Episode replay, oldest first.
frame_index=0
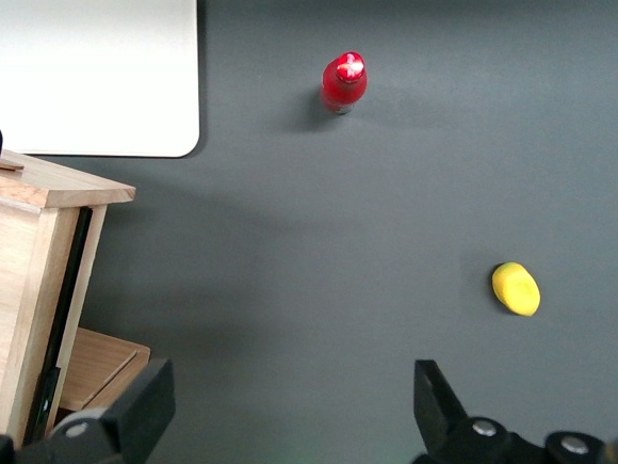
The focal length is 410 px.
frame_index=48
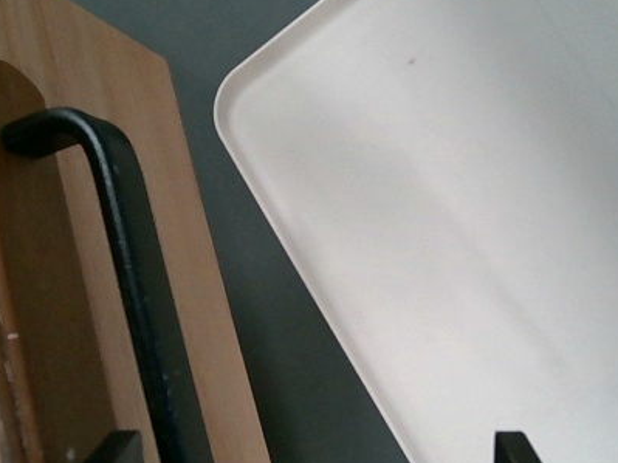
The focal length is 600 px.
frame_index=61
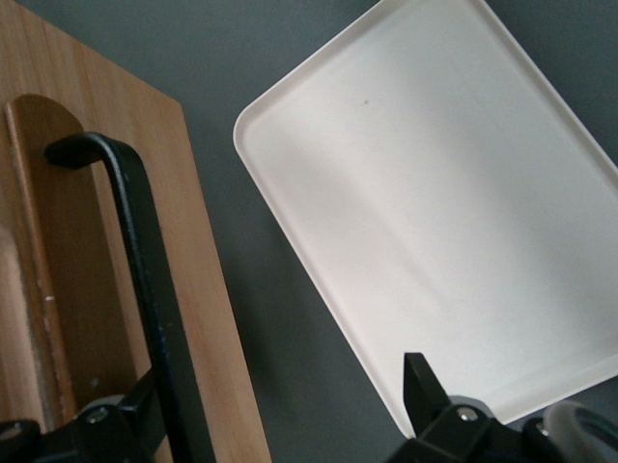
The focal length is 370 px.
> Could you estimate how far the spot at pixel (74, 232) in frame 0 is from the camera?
around 37.0 cm
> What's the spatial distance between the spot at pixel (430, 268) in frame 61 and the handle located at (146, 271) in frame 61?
around 27.9 cm
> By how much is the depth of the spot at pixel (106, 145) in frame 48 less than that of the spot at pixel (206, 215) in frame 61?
9.2 cm
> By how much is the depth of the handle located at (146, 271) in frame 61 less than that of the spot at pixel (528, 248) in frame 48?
23.8 cm
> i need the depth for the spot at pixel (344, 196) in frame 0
around 60.3 cm
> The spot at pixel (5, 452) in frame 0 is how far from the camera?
around 9.7 cm
